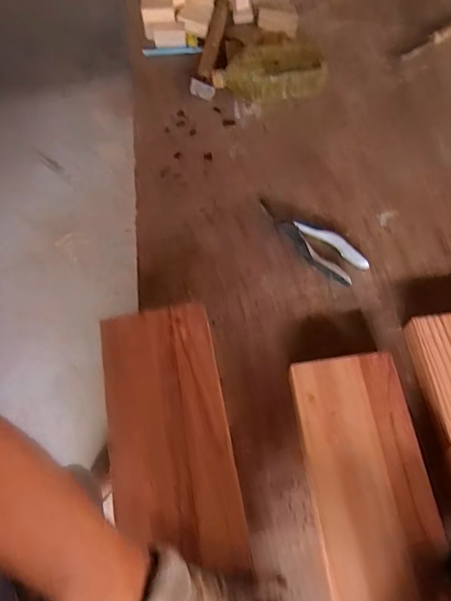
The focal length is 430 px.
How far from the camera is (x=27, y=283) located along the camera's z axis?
154.6 cm

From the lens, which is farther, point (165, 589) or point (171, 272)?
point (171, 272)

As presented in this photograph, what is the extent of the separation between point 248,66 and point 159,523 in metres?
0.725

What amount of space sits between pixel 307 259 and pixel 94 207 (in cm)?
121.6

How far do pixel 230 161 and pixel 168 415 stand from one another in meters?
0.469

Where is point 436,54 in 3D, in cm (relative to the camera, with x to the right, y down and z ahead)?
(41.5, -48.5, 81.3)

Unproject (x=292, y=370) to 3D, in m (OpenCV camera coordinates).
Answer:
(0.087, 0.090, 0.565)

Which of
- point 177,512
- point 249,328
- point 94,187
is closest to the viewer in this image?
point 177,512

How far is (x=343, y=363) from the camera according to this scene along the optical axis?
567 millimetres

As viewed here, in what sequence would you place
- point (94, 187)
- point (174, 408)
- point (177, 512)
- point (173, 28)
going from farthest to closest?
point (94, 187)
point (173, 28)
point (174, 408)
point (177, 512)

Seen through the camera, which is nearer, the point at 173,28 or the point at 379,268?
the point at 379,268

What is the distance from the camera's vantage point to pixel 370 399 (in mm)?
557

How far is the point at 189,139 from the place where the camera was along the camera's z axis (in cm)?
78.5

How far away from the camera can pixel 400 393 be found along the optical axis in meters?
0.562

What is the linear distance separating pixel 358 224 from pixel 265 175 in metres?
0.182

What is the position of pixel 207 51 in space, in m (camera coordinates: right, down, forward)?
(-0.037, -0.508, 0.857)

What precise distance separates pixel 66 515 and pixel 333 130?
734 millimetres

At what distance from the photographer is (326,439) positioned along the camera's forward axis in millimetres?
544

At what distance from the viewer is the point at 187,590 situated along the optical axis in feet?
1.224

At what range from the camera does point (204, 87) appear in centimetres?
79.8

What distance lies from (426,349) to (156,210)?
46.4 cm

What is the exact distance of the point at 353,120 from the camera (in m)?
0.793

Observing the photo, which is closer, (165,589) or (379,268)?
(165,589)
